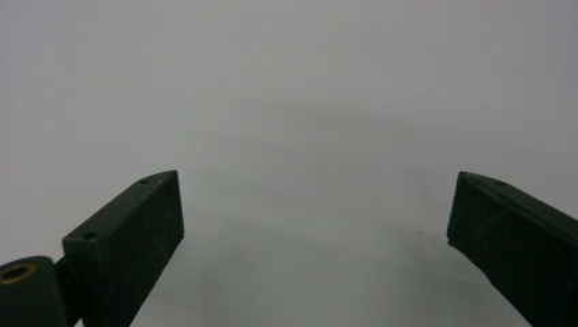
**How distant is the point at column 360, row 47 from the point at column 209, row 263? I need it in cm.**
14.7 centimeters.

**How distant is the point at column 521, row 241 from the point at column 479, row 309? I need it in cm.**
4.8 centimeters.

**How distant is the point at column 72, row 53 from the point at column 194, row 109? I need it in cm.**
9.6 centimeters.

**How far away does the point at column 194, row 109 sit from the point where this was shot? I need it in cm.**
15.1 centimeters.

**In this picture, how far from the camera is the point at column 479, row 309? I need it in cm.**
9.9 centimeters.

